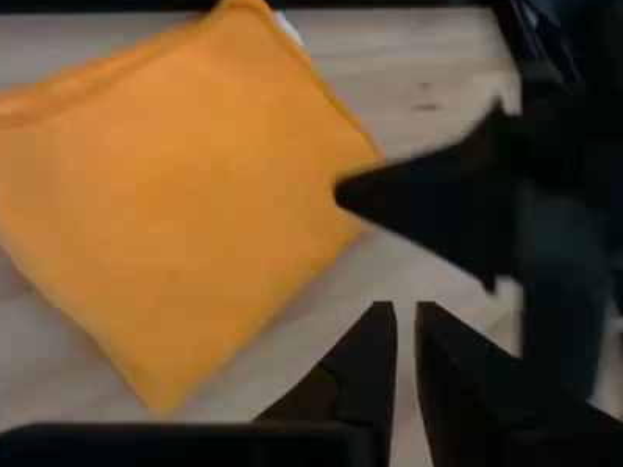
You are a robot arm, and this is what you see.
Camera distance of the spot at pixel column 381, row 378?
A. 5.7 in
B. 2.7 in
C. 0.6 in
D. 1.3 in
B
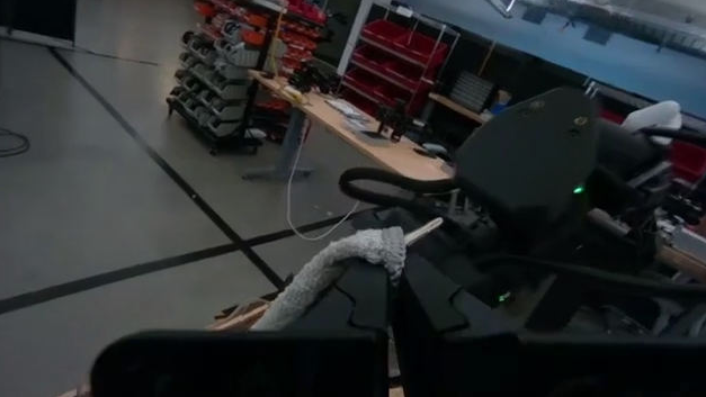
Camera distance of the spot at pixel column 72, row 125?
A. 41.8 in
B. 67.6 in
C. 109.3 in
C
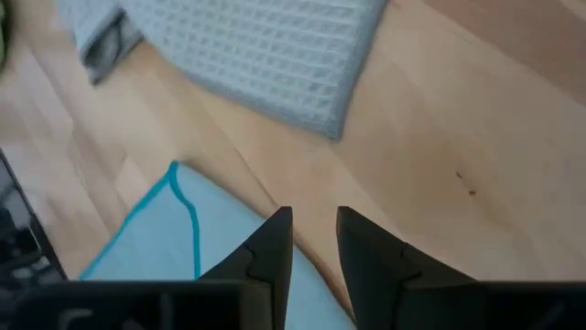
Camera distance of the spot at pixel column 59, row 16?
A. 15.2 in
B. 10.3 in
B
